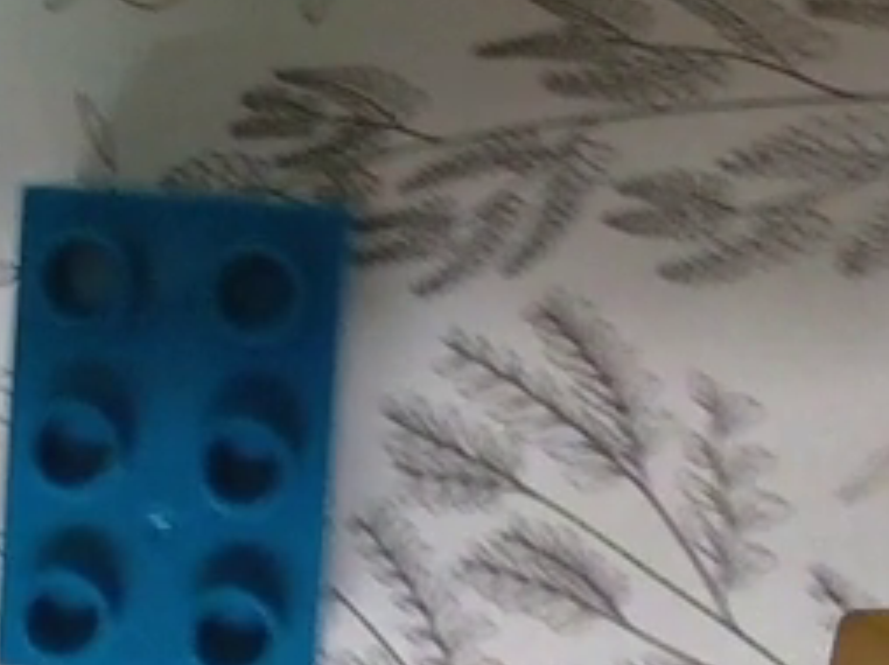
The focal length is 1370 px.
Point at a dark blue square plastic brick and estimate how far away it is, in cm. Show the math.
Pixel: (180, 316)
Endpoints: (12, 431), (330, 451)
Size in pixels = sqrt((330 - 12)^2 + (451 - 431)^2) = 319 px
Physical size ≈ 3.0 cm
Depth = focal length * physical size / size in pixels = 1370 * 3.0 / 319 = 12.9 cm
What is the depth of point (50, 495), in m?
0.130
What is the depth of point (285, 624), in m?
0.129
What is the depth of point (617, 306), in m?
0.144
